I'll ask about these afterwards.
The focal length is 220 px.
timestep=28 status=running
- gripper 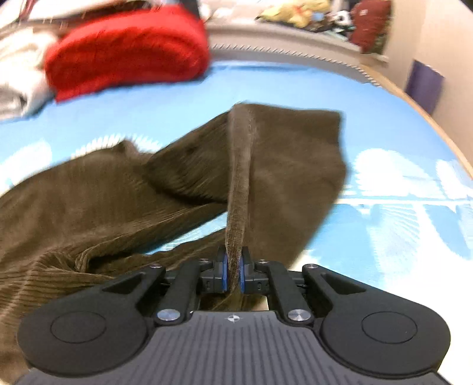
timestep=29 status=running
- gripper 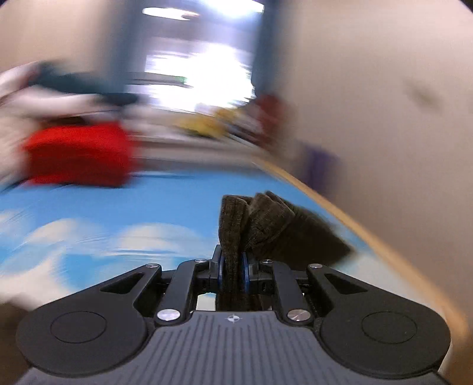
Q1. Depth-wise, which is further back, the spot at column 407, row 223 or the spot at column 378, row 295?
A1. The spot at column 407, row 223.

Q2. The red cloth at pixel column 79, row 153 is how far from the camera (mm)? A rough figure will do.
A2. 727 mm.

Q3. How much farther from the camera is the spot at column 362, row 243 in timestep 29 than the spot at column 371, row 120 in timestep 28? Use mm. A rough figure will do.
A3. 134 mm.

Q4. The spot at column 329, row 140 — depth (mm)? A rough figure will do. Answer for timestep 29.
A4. 1341 mm.

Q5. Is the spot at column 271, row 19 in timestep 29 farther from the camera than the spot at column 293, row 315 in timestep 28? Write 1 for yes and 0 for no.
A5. 1

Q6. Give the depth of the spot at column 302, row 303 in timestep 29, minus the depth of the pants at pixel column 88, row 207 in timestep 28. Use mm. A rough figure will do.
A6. -224 mm.

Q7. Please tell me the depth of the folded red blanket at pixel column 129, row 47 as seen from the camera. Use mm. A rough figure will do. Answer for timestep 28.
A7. 464 mm.

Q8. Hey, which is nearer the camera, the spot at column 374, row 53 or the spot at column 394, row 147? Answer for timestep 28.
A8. The spot at column 394, row 147.

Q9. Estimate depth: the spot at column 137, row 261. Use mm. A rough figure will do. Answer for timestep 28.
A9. 234 mm.

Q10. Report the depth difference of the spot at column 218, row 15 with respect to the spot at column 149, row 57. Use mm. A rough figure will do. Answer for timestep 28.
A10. 313 mm.

